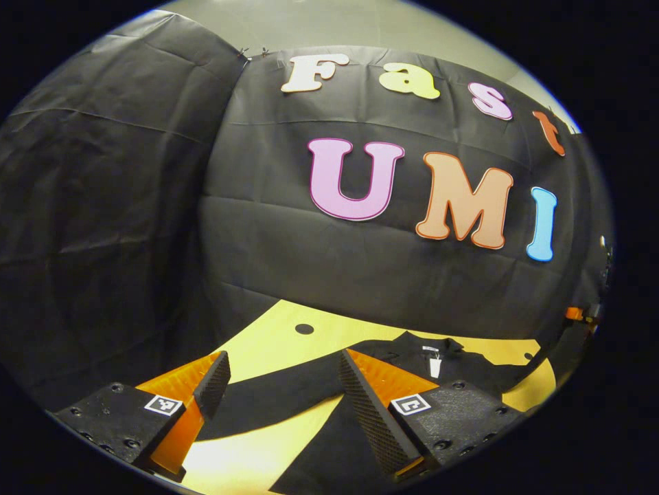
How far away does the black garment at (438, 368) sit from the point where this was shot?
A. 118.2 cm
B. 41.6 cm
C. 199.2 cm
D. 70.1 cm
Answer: B
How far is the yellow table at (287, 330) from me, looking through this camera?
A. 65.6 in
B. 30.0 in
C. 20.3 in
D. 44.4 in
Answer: C
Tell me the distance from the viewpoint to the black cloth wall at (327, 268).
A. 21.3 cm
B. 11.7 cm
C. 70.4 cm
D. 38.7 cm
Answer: C
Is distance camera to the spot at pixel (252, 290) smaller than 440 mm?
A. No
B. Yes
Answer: A
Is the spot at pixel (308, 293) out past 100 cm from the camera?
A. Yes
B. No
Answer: B
